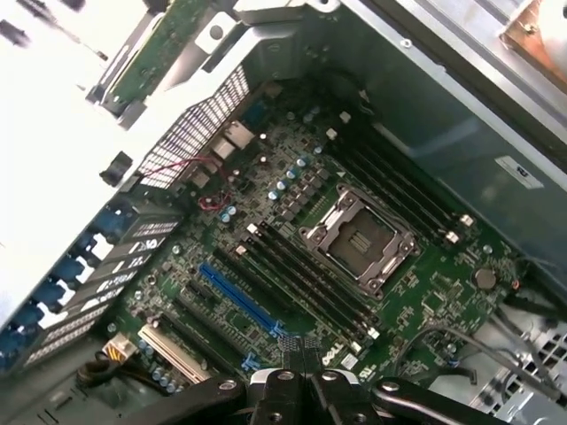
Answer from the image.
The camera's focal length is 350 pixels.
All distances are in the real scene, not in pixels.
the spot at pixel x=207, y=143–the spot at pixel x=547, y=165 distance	244 millimetres
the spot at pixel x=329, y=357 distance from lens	338 millimetres
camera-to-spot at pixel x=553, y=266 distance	307 millimetres
